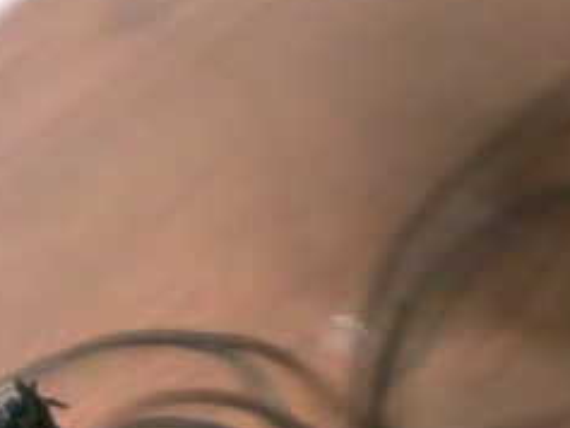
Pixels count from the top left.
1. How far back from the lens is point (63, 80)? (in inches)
17.0
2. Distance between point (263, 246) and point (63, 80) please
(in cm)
16.8
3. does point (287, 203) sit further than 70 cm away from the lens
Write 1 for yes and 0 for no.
0
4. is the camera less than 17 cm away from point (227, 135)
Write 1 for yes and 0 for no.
0
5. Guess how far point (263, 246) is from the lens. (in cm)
32.8
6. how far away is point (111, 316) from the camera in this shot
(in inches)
14.0
